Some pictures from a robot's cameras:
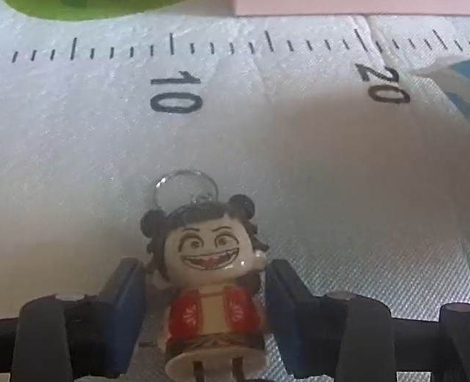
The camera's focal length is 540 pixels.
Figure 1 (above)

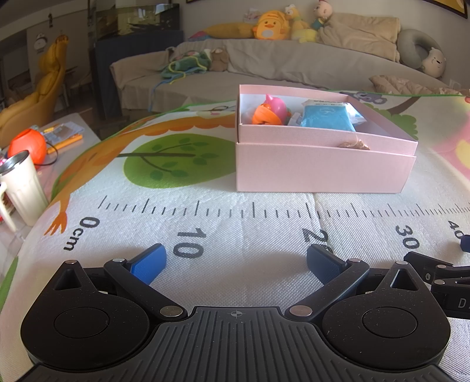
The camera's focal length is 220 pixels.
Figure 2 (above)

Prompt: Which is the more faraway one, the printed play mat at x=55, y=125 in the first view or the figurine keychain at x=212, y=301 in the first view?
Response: The printed play mat

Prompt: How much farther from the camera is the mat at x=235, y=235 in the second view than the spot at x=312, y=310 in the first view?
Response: 6.3 cm

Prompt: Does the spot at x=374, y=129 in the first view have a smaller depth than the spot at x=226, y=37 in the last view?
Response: Yes

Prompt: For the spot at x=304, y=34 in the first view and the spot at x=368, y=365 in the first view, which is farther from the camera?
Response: The spot at x=304, y=34 in the first view

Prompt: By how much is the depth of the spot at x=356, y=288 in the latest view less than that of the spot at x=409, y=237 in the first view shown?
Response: 11.9 cm

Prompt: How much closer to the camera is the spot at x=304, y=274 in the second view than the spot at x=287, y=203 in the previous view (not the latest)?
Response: 6.2 cm

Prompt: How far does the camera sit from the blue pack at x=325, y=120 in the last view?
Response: About 21.3 cm

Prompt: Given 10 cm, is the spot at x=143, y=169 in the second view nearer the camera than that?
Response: No

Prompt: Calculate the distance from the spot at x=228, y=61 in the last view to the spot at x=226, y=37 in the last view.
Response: About 22.8 cm

